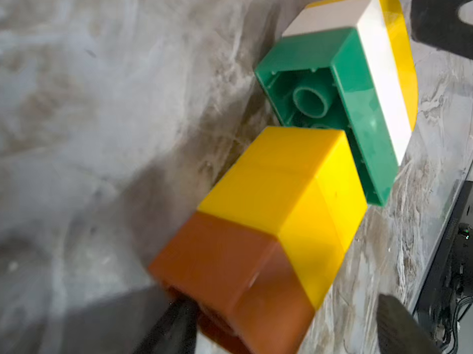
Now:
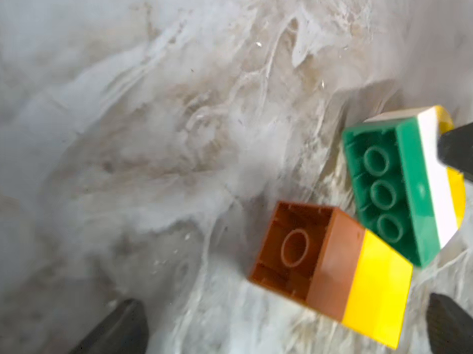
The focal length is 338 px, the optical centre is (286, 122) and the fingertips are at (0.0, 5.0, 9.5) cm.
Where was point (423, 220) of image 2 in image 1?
[379, 158]
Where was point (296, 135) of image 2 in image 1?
[201, 63]
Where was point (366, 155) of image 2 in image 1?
[296, 95]
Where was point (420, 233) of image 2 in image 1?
[376, 175]
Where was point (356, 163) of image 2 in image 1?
[283, 104]
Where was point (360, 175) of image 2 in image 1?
[291, 117]
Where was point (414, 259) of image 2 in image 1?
[374, 201]
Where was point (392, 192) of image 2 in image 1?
[340, 127]
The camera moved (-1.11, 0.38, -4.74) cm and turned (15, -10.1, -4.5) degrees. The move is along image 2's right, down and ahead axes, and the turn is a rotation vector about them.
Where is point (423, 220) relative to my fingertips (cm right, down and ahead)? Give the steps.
In image 1: (379, 158)
Lens distortion: small, but non-square pixels can throw off triangulation
Estimated depth ~ 15.9 cm
Right of the camera ~ 6.4 cm
Down from the camera ~ 4.3 cm
From the fingertips = (right, down, depth) - fingertips = (6.4, 4.3, 15.9) - (0.0, 5.0, 9.5) = (6.4, -0.7, 6.4) cm
Would closing now pinch that exact spot? no
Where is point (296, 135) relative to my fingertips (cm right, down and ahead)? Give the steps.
In image 1: (201, 63)
Lens distortion: small
With the camera's turn undone = (201, 63) rotated by (-15, 10.1, 4.5) degrees = (264, 149)
Parallax in x = 264 - 296 = -32 px
Pixels from centre = 264 - 286 = -22 px
Depth = (focal length * move right - pixels from centre * move ahead) / parallax = (338 * (-1.11) - (-22) * (-4.74)) / (-32) = (-375.18 - 104.28) / (-32) = -479.46 / (-32) = 15.0 cm
Right of the camera = (x - centre x) * depth / focal length = (296 - 286) * 15.0 / 338 = 0.4 cm
Down from the camera = (y - centre y) * depth / focal length = (135 - 122) * 15.0 / 338 = 0.6 cm
From the fingertips = (right, down, depth) - fingertips = (0.4, 0.6, 15.0) - (0.0, 5.0, 9.5) = (0.4, -4.4, 5.5) cm
Would closing now pinch that exact spot? no
